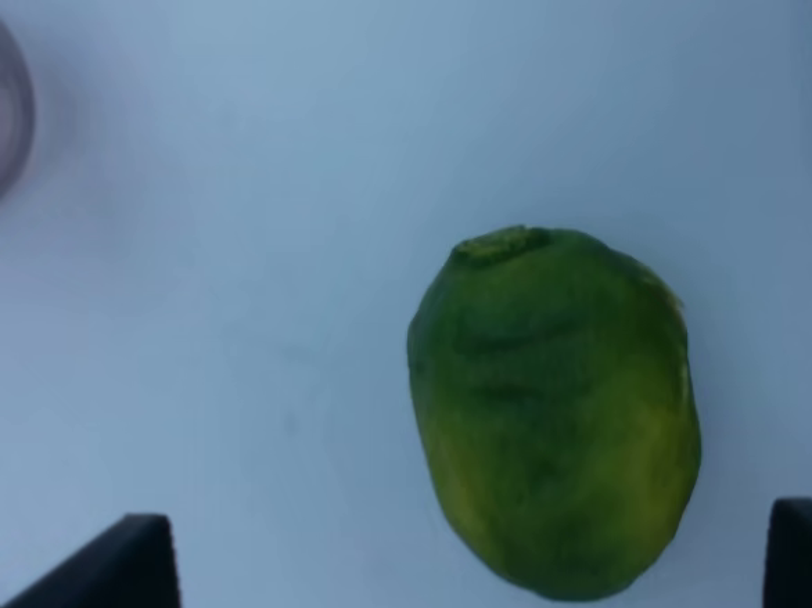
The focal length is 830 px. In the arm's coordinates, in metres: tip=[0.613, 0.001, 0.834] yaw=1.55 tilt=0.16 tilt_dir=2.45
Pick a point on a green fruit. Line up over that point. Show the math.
Green fruit: at (553, 416)
Where the gripper would land: (425, 373)
Offset right in the picture ≈ 0.027 m
Offset up in the picture ≈ -0.005 m
Picture right, in the arm's axes = (cos(yaw), sin(yaw)) = (cos(1.55), sin(1.55)) = (0.021, 1.000)
Picture up, in the arm's axes = (-sin(yaw), cos(yaw)) = (-1.000, 0.021)
Move = offset right × picture right + offset up × picture up = 0.027 × (0.021, 1.000) + (-0.005) × (-1.000, 0.021) = (0.006, 0.027) m
Goal = tip + move = (0.613, 0.001) + (0.006, 0.027) = (0.619, 0.028) m
Distance to move = √(0.006² + 0.027²) = 0.028 m
Lined up to begin with (within 0.02 m)? 0.028 ≥ 0.02, so no
